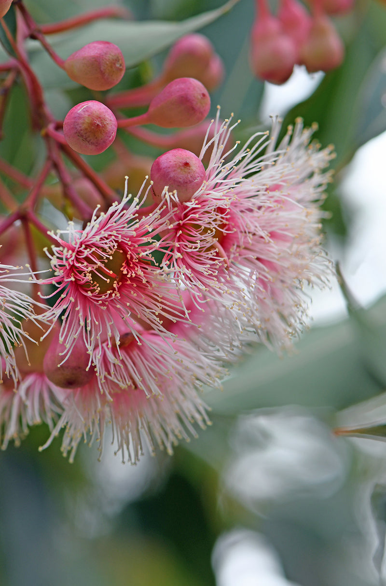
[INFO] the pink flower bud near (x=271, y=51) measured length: 1.5 cm
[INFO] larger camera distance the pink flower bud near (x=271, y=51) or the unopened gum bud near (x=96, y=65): the pink flower bud
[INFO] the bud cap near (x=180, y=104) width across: 0.8 cm
